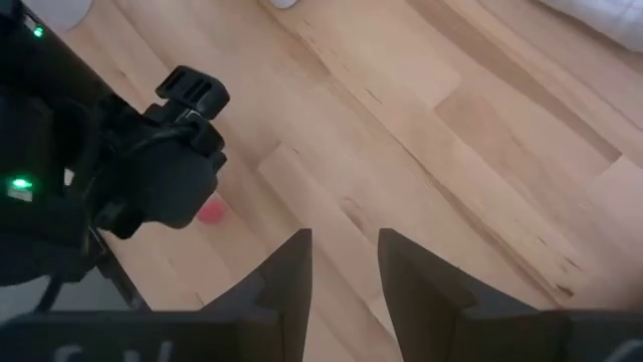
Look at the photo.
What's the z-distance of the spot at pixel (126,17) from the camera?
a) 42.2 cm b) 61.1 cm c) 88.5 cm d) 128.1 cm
a
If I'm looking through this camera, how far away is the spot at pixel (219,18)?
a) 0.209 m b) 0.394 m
b
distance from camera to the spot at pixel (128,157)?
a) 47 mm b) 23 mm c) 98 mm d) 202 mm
d
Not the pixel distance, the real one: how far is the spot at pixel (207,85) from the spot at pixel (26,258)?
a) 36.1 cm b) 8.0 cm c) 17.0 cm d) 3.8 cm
c
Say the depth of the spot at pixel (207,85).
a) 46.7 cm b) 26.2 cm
b
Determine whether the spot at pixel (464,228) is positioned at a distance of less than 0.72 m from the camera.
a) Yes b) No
a
